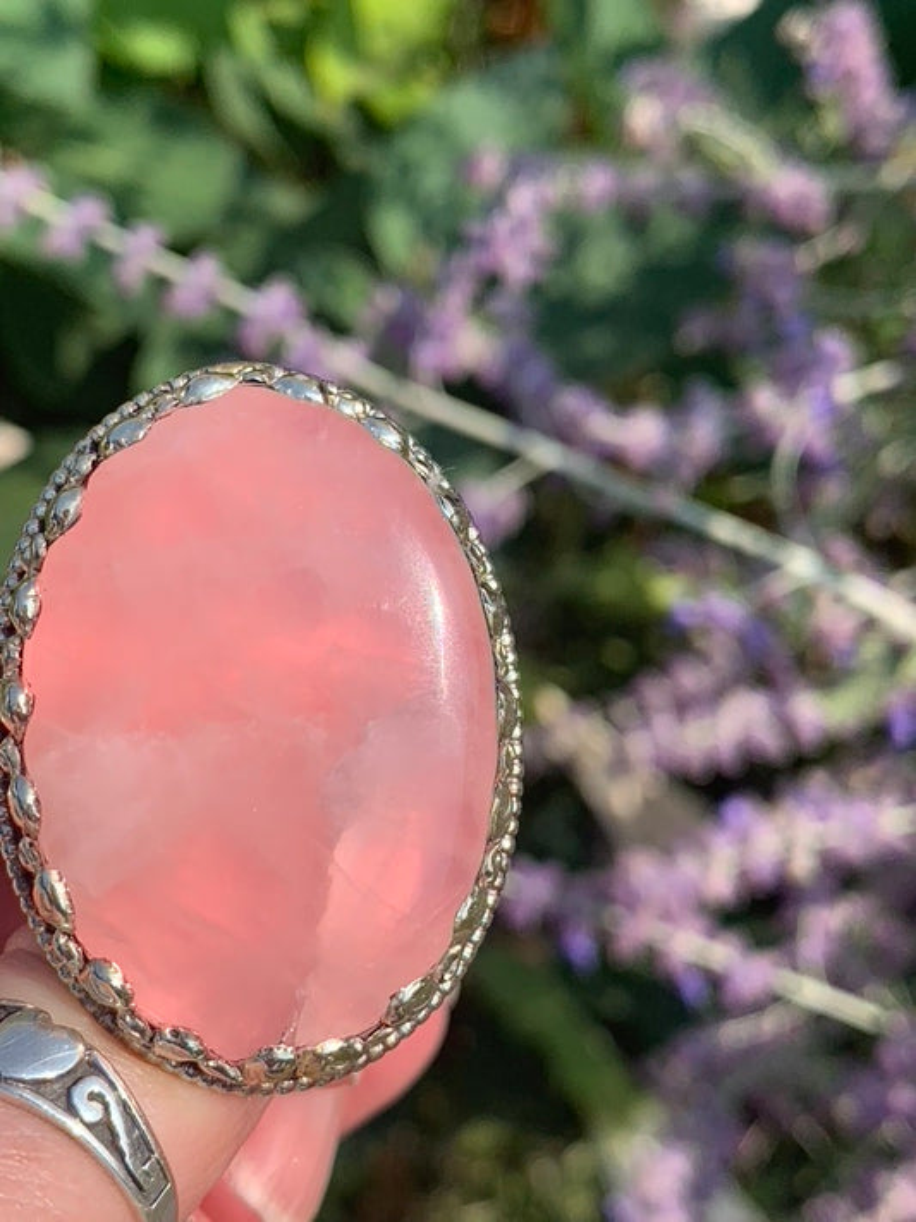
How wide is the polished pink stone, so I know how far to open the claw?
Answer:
Approx. 3.4 cm.
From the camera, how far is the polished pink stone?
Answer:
Approx. 15.2 cm.
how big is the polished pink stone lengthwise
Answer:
Approx. 4.7 cm.
